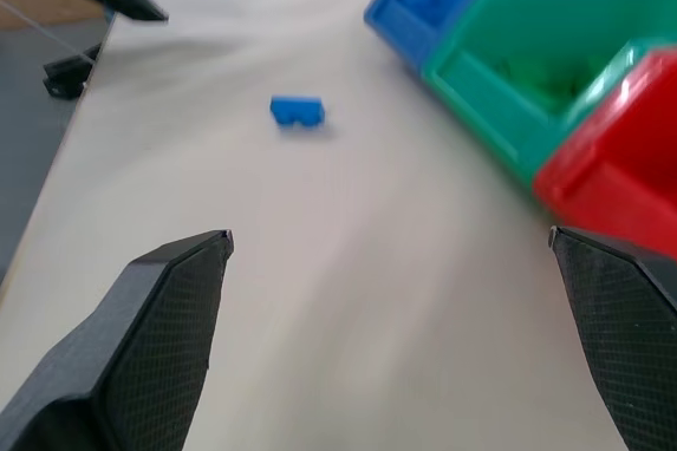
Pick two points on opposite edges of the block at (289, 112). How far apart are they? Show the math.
Real size ≈ 3.3 cm
Edges: (271, 112), (324, 112)
Size in the image = 324 − 271 = 53 px
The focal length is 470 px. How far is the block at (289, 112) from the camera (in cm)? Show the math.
Depth = focal length × real size ÷ size in the image = 470 × 3.3 ÷ 53 = 29.3 cm
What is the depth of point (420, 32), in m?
0.294
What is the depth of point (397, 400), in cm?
14.9
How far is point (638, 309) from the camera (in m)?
0.072
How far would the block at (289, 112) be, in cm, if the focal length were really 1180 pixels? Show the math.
Depth = focal length × real size ÷ size in the image = 1180 × 3.3 ÷ 53 = 73.5 cm
